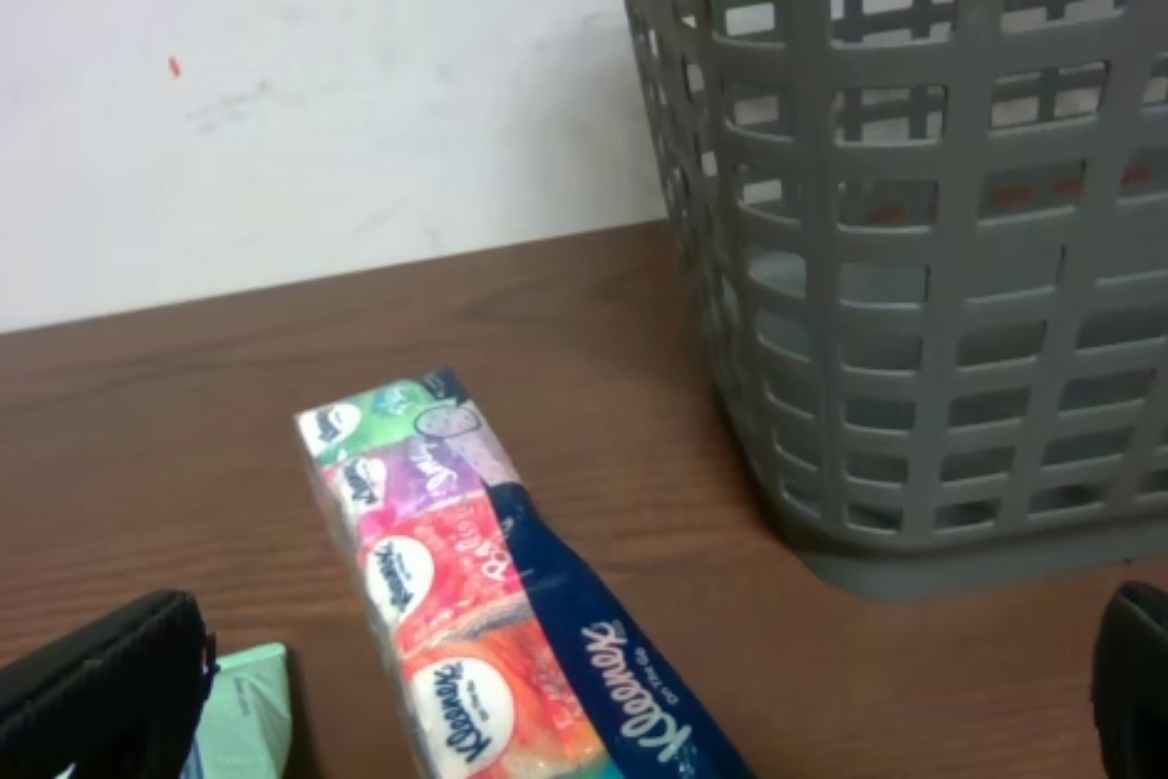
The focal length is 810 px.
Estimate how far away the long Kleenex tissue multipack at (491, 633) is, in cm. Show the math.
Physical span ≈ 6.4 cm
Opposite edges: (403, 701), (583, 565)
Span in the image = √((583 - 403)² + (701 - 565)²) = 226 px
Depth = focal length × physical span / span in the image = 810 × 6.4 / 226 = 22.9 cm
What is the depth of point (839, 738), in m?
0.253
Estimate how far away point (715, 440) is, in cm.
38.7
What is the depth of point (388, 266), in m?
0.620
